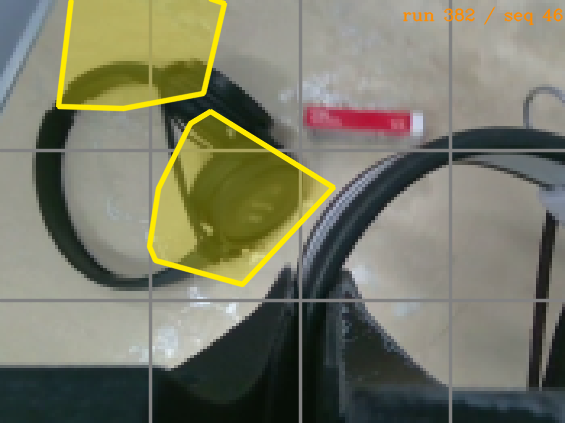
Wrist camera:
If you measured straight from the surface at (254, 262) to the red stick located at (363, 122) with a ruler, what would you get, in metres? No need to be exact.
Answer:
0.12
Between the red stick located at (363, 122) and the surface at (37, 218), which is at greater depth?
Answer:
surface at (37, 218)
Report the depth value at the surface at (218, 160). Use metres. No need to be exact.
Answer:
0.31
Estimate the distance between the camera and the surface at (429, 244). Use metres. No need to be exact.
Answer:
0.34
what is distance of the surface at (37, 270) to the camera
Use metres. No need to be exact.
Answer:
0.39
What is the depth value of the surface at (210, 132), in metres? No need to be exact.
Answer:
0.31
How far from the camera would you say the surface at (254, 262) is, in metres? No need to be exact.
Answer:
0.36
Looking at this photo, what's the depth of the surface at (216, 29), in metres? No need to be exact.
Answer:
0.38
